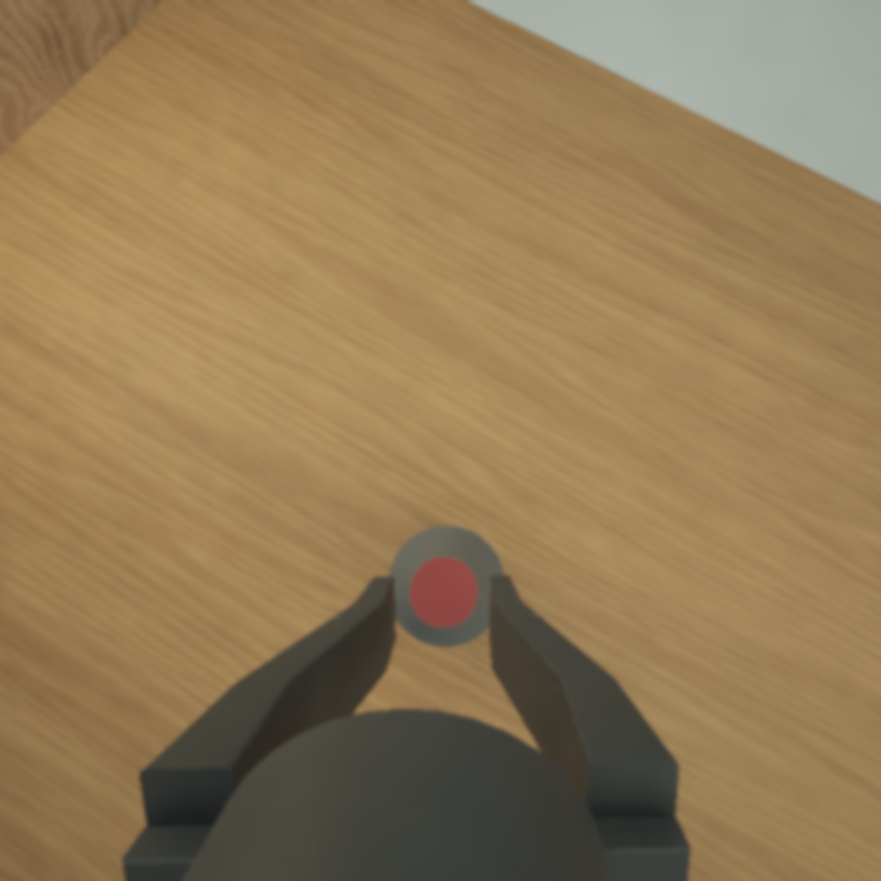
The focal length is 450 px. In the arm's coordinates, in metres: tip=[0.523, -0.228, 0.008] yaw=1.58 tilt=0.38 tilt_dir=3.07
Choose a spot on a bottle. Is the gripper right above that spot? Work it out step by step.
Bottle: pixel (445, 584)
Spot straight below the gripper: (445, 596)
Error right in the picture ~ 0.000 m
Error up in the picture ~ 0.005 m
Picture right, in the arm's axes = (cos(yaw), sin(yaw)) = (cos(1.58), sin(1.58)) = (-0.009, 1.000)
Picture up, in the arm's axes = (-sin(yaw), cos(yaw)) = (-1.000, -0.009)
Move = error right * picture right + error up * picture up = 0.000 * (-0.009, 1.000) + 0.005 * (-1.000, -0.009) = (-0.005, 0.000) m
Target = tip + move = (0.523, -0.228) + (-0.005, 0.000) = (0.518, -0.228) m
Distance to move = sqrt((-0.005)**2 + 0.000**2) = 0.005 m
Lined up (within 0.02 m)? 0.005 < 0.02, so yes
